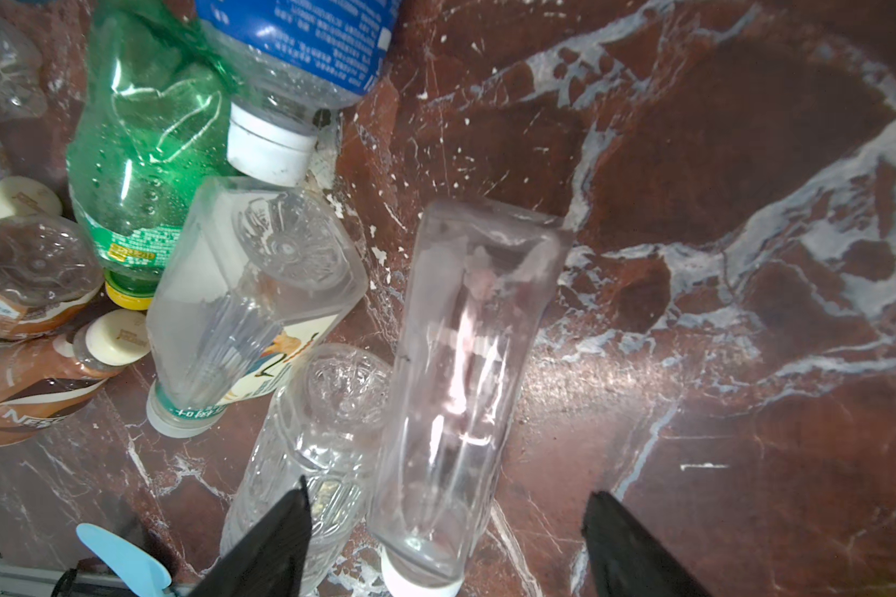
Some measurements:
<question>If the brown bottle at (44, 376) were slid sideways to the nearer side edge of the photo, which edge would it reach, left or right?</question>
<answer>left</answer>
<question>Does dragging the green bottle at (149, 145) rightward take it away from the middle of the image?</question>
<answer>no</answer>
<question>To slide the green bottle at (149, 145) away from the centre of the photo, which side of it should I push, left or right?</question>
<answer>right</answer>
